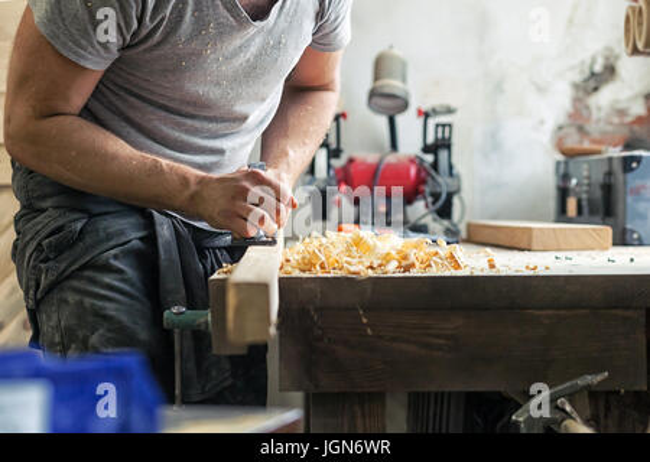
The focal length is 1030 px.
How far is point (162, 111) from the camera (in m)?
2.28
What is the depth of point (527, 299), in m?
1.87
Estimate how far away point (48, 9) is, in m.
2.03
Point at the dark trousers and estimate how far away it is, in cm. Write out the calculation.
Pixel: (123, 286)
Edge pixels: (13, 185), (265, 393)
Size in the image = sqrt((265 - 13)^2 + (393 - 185)^2) = 327 px
Actual size: about 70.0 cm
Depth = focal length * actual size / size in the image = 1030 * 70.0 / 327 = 220.5 cm
